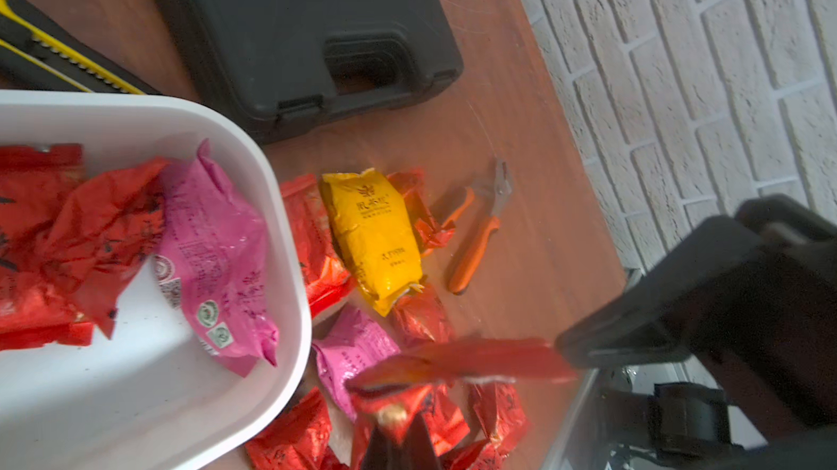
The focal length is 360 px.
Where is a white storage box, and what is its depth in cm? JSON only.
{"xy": [116, 415], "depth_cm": 19.3}
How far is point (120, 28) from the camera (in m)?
0.229
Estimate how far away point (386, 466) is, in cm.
7.3
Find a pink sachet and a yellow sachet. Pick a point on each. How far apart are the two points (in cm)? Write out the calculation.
Pink sachet: at (211, 257), depth ≈ 20.1 cm
Yellow sachet: at (367, 211), depth ≈ 28.0 cm
Offset in the image plane ≈ 8.4 cm
Depth offset = 28.0 − 20.1 = 7.9 cm
Distance = √(offset in the image plane² + depth offset²) = √(8.4² + 7.9²) = 11.5 cm
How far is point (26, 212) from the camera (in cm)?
15.5
